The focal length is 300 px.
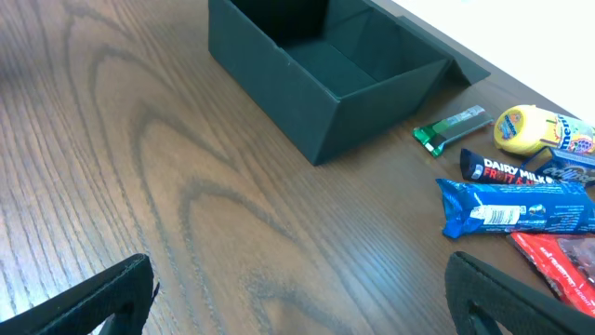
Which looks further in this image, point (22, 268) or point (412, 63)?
point (412, 63)

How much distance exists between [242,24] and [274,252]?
211mm

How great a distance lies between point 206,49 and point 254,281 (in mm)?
287

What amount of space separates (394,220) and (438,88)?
25.8 centimetres

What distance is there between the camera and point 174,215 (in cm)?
22.7

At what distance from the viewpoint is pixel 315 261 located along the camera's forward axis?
0.228 metres

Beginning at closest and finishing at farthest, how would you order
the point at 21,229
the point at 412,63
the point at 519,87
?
the point at 21,229 < the point at 412,63 < the point at 519,87

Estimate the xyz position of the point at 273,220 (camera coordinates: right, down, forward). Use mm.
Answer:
(-17, 43, 243)

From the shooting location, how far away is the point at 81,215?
0.696ft

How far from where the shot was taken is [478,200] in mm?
249

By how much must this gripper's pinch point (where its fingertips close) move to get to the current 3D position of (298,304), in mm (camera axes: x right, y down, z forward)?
(3, 60, 111)

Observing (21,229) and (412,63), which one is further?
(412,63)

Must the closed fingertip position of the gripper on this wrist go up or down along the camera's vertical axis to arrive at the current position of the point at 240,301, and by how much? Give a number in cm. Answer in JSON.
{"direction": "down", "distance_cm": 5.5}

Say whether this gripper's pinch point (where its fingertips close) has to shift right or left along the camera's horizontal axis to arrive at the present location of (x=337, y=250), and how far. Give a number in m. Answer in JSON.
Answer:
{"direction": "right", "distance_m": 0.034}

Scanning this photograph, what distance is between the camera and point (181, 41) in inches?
14.55

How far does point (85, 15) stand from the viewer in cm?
36.2

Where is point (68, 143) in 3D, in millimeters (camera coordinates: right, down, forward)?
(-186, -18, 246)

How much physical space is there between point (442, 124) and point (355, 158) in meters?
0.123

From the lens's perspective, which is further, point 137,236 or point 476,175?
point 476,175

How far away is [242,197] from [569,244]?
286 millimetres

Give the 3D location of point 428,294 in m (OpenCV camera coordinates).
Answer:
(0.103, 0.099, 0.231)

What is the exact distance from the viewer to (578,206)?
27.7 cm

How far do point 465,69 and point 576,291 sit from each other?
0.372 m

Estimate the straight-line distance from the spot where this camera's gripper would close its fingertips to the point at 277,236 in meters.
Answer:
0.141

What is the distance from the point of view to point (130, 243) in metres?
0.207

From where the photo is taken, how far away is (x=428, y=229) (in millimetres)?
270

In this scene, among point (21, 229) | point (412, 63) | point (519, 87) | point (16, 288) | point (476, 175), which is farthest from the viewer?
point (519, 87)
